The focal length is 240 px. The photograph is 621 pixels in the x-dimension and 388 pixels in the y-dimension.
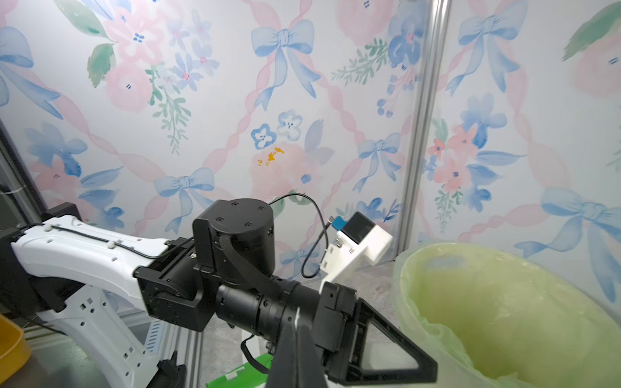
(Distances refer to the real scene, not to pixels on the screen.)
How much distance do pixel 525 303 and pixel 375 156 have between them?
0.47 metres

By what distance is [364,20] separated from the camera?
592 mm

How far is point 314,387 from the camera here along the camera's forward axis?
6.2 cm

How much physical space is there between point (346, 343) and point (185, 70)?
56.7cm

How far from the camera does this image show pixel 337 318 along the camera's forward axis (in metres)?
0.19

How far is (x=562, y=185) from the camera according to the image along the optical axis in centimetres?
46.7

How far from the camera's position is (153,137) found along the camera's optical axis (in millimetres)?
551

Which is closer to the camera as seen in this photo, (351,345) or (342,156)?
(351,345)

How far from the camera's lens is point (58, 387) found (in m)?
0.53

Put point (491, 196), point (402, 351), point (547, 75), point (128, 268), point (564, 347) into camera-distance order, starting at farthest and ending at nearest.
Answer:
point (491, 196)
point (547, 75)
point (564, 347)
point (128, 268)
point (402, 351)

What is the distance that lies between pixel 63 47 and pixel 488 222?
97.8cm

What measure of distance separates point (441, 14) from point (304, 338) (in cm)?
78.9

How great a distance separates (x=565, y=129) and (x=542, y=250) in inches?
8.76

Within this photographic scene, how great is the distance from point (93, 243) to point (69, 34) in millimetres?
433

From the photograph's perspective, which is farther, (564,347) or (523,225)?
(523,225)

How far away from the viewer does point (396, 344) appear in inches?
8.60

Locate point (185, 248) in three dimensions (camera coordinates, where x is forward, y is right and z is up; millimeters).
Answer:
(269, -141, -58)

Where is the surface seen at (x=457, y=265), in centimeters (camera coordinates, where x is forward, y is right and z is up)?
(48.0, 28.7, -13.1)

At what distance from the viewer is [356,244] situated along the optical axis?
0.797ft

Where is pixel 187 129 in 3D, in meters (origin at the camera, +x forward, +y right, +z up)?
(0.564, -0.288, 0.139)

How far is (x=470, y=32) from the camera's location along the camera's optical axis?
1.925ft

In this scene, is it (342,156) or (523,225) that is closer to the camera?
(523,225)

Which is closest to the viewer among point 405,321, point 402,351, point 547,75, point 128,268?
point 402,351
